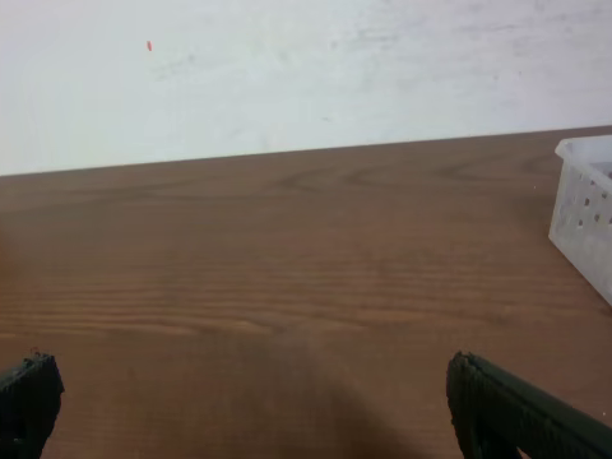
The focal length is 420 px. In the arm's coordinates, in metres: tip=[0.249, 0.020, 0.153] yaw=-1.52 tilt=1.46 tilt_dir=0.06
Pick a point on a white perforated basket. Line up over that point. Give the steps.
White perforated basket: at (601, 230)
Where the gripper would land: below the picture
Gap right in the picture: about 0.244 m
Gap up in the picture: about 0.188 m
Picture right, in the arm's axes = (cos(yaw), sin(yaw)) = (cos(-1.52), sin(-1.52)) = (0.051, -0.999)
Picture up, in the arm's axes = (-sin(yaw), cos(yaw)) = (0.999, 0.051)
Move = gap right * picture right + gap up * picture up = 0.244 * (0.051, -0.999) + 0.188 * (0.999, 0.051) = (0.200, -0.234) m
New position = tip + move = (0.249, 0.020) + (0.200, -0.234) = (0.449, -0.214) m
Length of the move = sqrt(0.200^2 + (-0.234)^2) = 0.308 m
Lined up before the move (within 0.02 m)? 0.308 >= 0.02, so no
